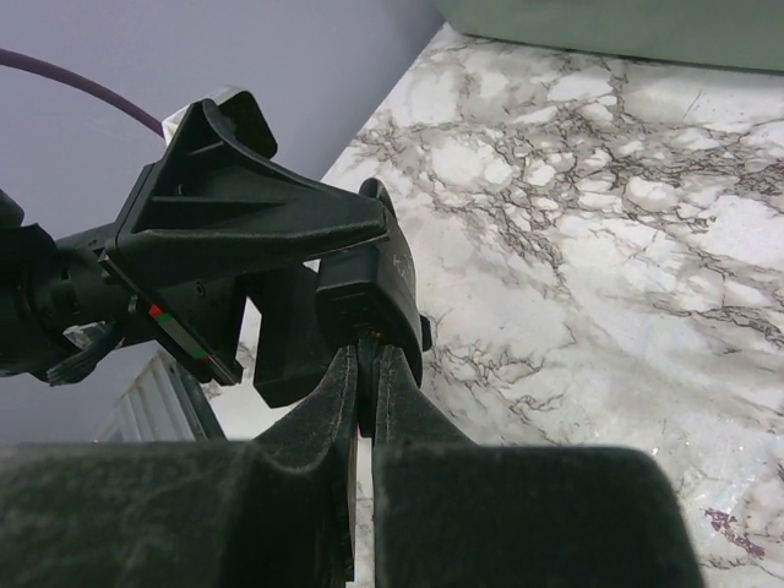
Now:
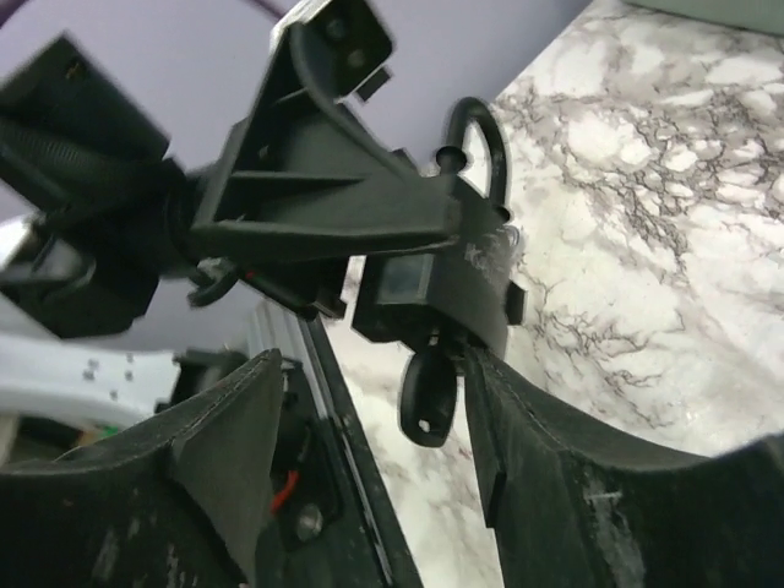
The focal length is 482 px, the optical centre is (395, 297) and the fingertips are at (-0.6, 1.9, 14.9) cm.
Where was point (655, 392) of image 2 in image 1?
[561, 414]
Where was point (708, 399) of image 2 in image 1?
[611, 412]
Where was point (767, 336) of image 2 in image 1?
[651, 336]
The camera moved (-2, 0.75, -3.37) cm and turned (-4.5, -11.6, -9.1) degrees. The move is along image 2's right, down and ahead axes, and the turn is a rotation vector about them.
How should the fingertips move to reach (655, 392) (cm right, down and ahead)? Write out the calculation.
Same point in image 1: (561, 414)
Lens distortion: small
Corrected for the turn = (561, 414) rotated by (4.5, 11.6, 9.1) degrees = (655, 418)
Shift in y = 418 - 392 = 26 px
Pixels from centre = 418 - 297 = 121 px
Depth = (focal length * move down - pixels from centre * move ahead) / shift = (482 * 0.75 - 121 * (-3.37)) / 26 = (361.5 - (-407.77)) / 26 = 769.27 / 26 = 29.6 cm
Right of the camera ≈ 16.2 cm
Down from the camera ≈ 5.9 cm
Offset = (right, down, depth) - fingertips = (16.2, 5.9, 29.6) - (-0.6, 1.9, 14.9) = (16.8, 4.0, 14.7) cm
Between the fingers? no
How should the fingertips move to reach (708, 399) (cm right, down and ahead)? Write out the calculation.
Same point in image 1: (611, 412)
Lens distortion: small
Corrected for the turn = (611, 412) rotated by (4.5, 11.6, 9.1) degrees = (714, 428)
Shift in y = 428 - 399 = 29 px
Pixels from centre = 428 - 297 = 131 px
Depth = (focal length * move down - pixels from centre * move ahead) / shift = (482 * 0.75 - 131 * (-3.37)) / 29 = (361.5 - (-441.47)) / 29 = 802.97 / 29 = 27.7 cm
Right of the camera ≈ 18.2 cm
Down from the camera ≈ 6.0 cm
Offset = (right, down, depth) - fingertips = (18.2, 6.0, 27.7) - (-0.6, 1.9, 14.9) = (18.8, 4.1, 12.8) cm
Between the fingers? no
